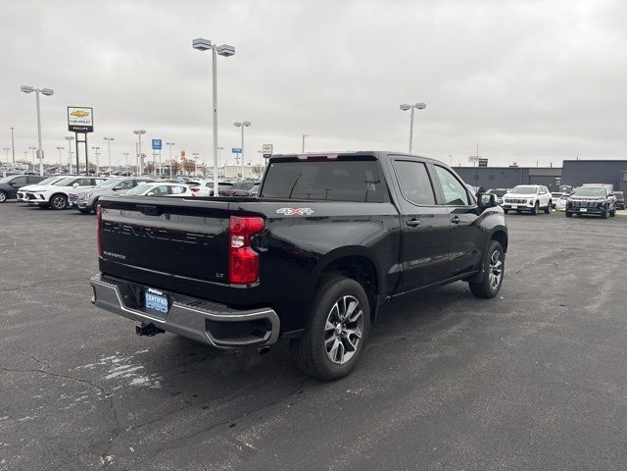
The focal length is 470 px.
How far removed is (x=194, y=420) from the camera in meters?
3.34

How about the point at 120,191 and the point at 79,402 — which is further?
the point at 120,191

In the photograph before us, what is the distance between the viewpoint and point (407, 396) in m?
3.73

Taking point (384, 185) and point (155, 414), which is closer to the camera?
point (155, 414)

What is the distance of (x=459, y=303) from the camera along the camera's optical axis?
655 centimetres

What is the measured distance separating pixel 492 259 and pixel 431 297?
1036 mm

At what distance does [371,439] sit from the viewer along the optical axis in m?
3.12

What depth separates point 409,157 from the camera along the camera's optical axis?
5.13m

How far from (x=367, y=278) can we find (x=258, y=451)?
1.97 m

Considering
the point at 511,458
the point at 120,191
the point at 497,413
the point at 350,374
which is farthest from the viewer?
the point at 120,191

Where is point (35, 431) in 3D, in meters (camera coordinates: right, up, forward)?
(-1.88, -1.32, 3.16)

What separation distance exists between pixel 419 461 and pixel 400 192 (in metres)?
2.65

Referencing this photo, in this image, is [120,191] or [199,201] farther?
[120,191]

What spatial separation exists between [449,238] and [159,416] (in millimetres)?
3640

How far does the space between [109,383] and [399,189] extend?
10.6 ft

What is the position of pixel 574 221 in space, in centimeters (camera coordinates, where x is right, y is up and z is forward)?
(1313, 71, 2350)

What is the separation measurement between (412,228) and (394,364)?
1370 mm

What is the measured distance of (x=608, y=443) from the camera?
3088mm

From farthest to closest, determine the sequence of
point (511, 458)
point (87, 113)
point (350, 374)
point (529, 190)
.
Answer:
point (87, 113), point (529, 190), point (350, 374), point (511, 458)

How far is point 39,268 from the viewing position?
8.62 metres

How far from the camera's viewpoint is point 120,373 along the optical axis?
13.5 feet

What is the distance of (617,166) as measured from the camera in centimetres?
6350

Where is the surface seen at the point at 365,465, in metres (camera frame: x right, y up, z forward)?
(0.32, -1.40, 2.84)
